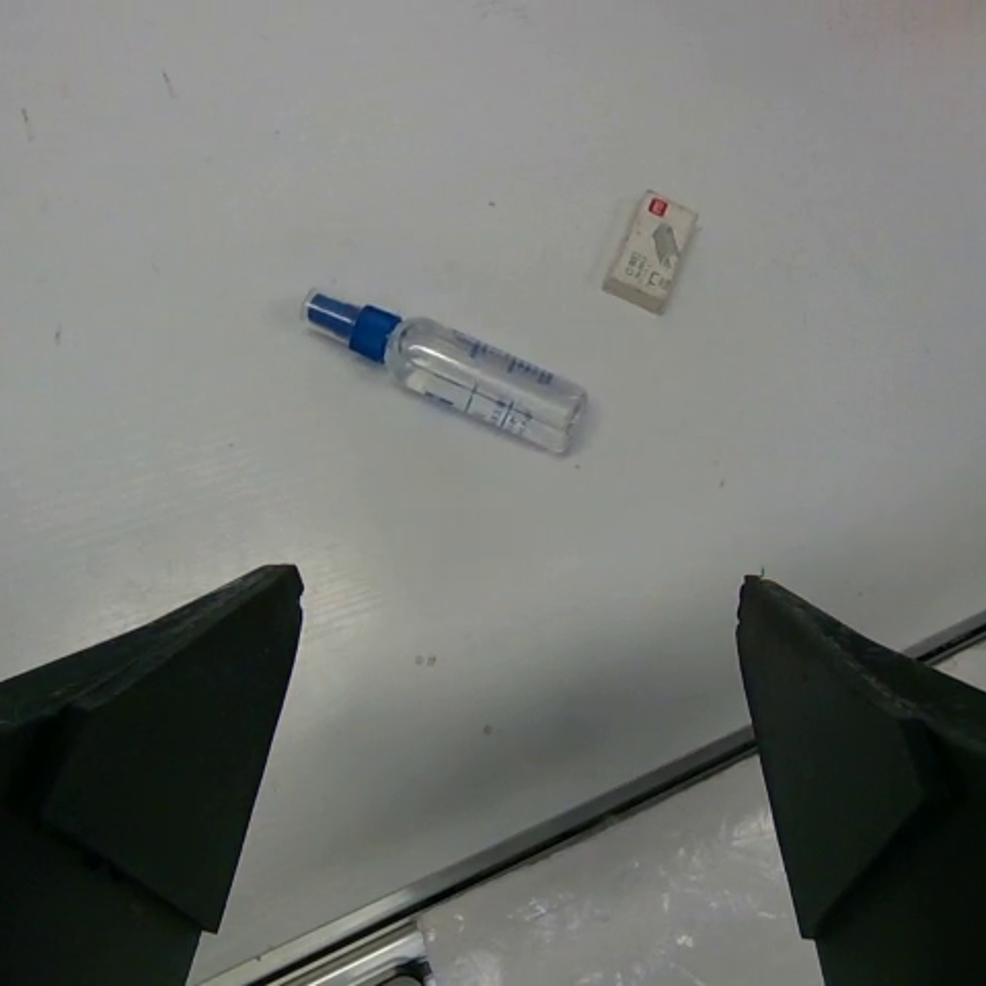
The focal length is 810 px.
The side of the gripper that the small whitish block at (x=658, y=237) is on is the right.
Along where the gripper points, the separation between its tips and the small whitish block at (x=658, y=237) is 0.267 metres.
